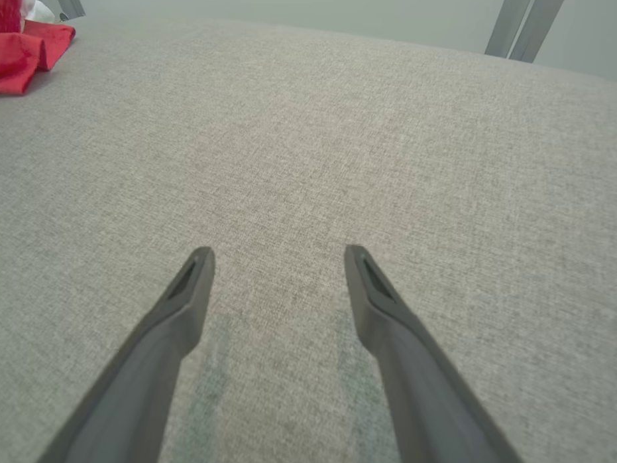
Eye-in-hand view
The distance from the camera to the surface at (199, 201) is 0.17 m.
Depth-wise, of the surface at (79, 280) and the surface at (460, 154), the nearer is the surface at (79, 280).
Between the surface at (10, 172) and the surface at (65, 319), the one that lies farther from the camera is the surface at (10, 172).
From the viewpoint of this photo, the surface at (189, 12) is 0.69 m away.
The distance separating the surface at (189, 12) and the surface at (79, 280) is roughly 0.77 m.
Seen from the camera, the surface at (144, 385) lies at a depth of 0.06 m.
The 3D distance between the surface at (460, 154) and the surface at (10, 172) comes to 0.27 m.
